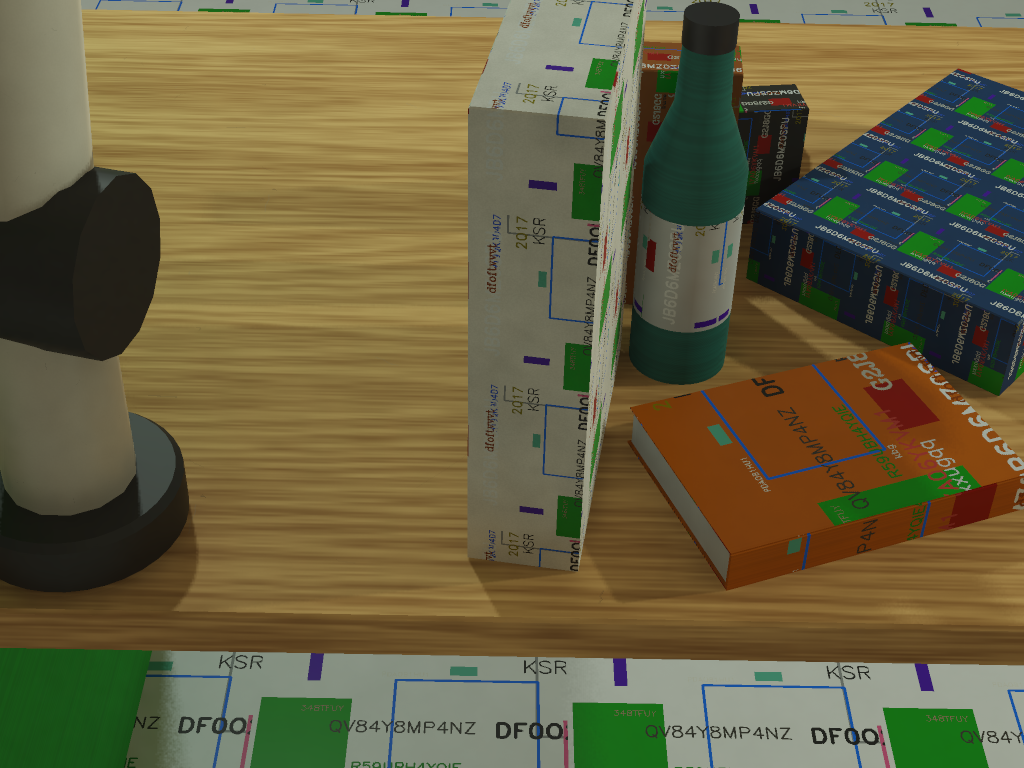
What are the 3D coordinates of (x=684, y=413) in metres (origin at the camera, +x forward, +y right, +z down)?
(0.917, 0.099, 0.017)

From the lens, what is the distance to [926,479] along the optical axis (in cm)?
87.6

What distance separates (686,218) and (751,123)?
195mm

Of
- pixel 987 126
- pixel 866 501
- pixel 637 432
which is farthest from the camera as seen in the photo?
pixel 987 126

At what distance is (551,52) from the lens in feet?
2.398

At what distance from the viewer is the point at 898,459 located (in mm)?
889

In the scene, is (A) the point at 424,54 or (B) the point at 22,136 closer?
(B) the point at 22,136

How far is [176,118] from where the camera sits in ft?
4.021

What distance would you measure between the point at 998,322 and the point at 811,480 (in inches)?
6.77

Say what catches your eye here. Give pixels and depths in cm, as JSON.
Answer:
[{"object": "box", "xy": [915, 231], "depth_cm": 101.8}, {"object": "book", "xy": [824, 463], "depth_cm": 88.5}]

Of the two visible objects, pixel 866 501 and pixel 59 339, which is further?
pixel 866 501

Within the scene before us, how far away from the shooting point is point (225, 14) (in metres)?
1.367

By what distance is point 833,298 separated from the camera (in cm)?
102.7

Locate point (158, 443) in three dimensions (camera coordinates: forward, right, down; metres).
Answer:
(0.875, -0.193, 0.033)

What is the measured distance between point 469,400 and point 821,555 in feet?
0.703

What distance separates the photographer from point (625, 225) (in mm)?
906

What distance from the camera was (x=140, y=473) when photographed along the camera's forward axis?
85.5cm

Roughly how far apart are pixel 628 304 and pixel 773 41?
40.9 centimetres
